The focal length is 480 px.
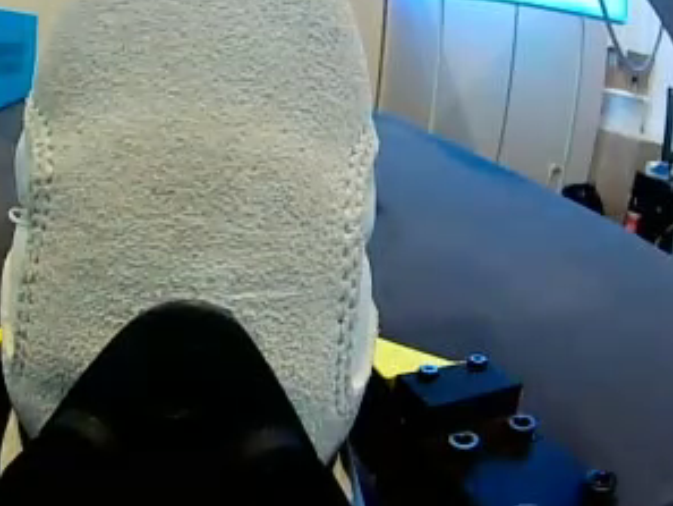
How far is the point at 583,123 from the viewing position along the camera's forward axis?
2.567 metres

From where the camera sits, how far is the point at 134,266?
0.075 meters

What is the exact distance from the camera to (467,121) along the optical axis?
2445 mm

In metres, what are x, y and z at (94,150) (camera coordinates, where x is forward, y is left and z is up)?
(0.073, 0.041, 0.017)

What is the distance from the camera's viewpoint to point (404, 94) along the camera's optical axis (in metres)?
2.242

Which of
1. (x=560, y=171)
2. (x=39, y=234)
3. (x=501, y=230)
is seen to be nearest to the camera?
(x=39, y=234)

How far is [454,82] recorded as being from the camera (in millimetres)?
2353

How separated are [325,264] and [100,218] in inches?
1.58

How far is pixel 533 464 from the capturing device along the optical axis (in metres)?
0.073

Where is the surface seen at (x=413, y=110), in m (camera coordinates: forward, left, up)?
(2.283, -0.402, 0.672)

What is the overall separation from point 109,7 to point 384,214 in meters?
0.286

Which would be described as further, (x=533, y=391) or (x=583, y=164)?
(x=583, y=164)

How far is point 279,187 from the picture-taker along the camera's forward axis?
0.273 feet

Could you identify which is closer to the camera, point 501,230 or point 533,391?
point 533,391

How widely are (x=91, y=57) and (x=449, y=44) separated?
8.198 ft

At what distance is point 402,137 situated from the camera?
0.667 meters

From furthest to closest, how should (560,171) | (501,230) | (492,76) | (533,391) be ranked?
(560,171) > (492,76) > (501,230) > (533,391)

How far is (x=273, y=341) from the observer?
0.082 m

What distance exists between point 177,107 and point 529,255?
0.285 meters

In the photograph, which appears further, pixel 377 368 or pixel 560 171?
pixel 560 171

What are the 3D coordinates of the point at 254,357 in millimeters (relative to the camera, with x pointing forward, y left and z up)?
(76, 12, -17)

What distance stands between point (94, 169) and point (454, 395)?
0.078 metres

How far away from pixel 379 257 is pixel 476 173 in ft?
0.967
